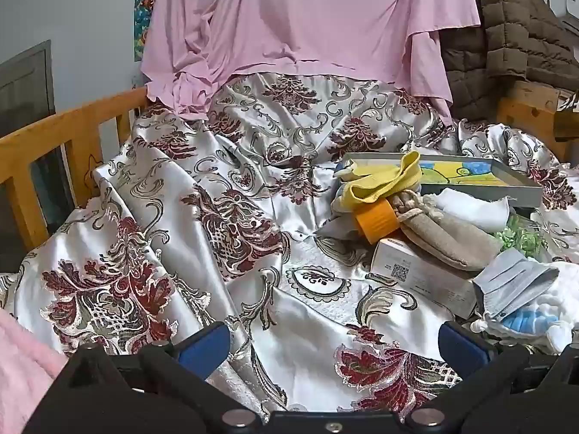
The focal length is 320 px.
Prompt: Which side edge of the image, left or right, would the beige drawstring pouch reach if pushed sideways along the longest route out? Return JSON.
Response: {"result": "left"}

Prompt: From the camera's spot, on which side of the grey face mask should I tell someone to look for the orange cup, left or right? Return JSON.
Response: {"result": "left"}

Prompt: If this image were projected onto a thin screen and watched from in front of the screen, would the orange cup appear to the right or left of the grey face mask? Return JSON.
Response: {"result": "left"}

